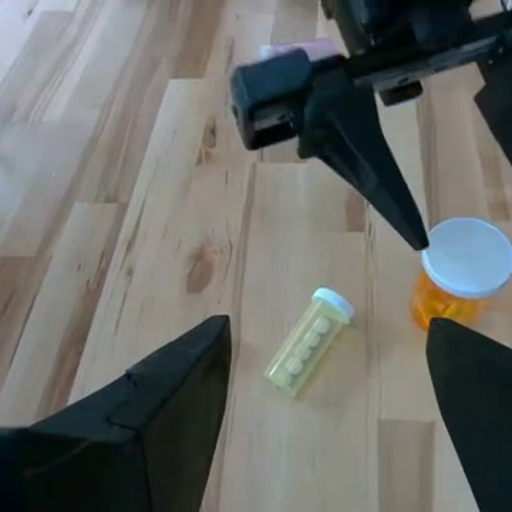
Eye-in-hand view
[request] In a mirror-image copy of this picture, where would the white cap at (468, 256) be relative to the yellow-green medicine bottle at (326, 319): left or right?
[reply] left
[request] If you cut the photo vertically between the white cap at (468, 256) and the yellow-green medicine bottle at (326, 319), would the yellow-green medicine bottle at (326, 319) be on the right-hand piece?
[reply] no
